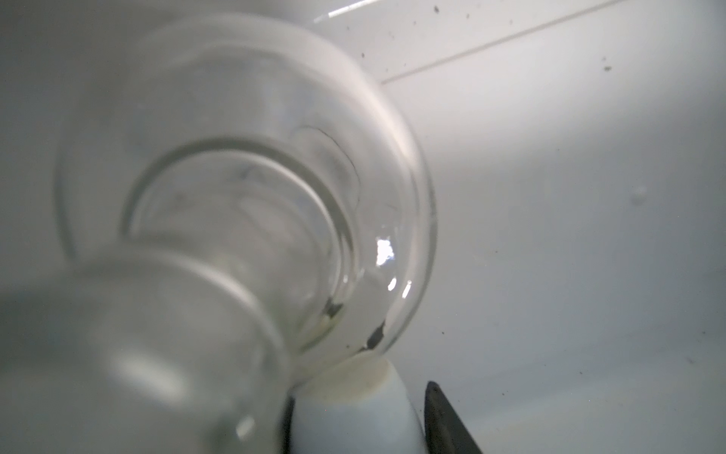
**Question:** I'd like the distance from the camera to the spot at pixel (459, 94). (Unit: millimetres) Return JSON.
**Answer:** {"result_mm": 90}

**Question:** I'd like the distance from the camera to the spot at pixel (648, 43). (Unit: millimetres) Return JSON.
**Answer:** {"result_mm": 91}

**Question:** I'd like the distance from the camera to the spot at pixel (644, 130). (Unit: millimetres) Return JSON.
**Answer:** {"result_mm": 100}

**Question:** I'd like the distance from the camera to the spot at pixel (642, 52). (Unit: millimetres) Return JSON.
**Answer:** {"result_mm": 91}

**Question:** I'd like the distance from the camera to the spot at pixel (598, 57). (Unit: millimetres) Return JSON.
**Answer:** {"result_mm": 91}

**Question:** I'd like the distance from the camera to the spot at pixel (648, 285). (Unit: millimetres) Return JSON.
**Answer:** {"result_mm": 122}

